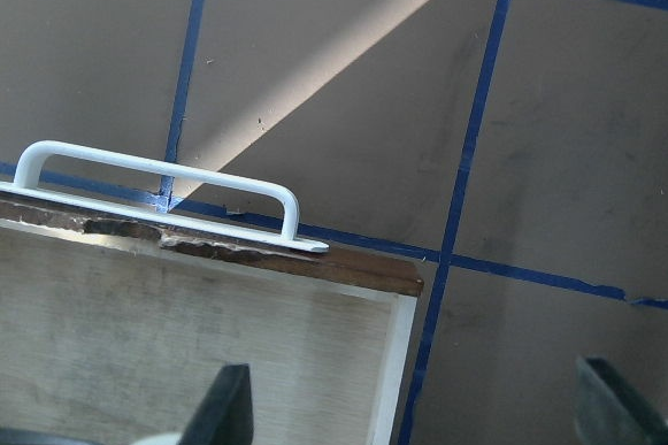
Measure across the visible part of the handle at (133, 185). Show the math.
Physical span: about 16.4 cm
Edges: (17, 163), (298, 218)
Apparent span = sqrt((298 - 17)^2 + (218 - 163)^2) = 286 px
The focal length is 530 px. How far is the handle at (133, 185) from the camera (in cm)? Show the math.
Depth = focal length * physical span / apparent span = 530 * 16.4 / 286 = 30.4 cm
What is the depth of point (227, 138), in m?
0.442
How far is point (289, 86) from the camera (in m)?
0.436
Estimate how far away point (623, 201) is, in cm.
43.4
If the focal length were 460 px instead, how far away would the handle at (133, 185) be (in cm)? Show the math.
Depth = focal length * physical span / apparent span = 460 * 16.4 / 286 = 26.4 cm
